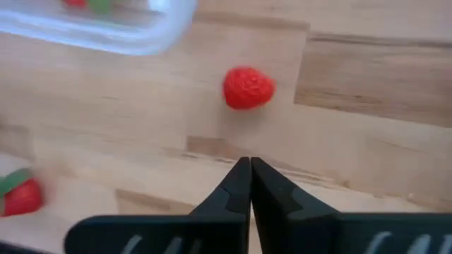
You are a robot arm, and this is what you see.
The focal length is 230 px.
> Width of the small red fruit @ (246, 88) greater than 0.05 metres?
No
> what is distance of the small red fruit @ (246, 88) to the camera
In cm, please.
12.3 centimetres
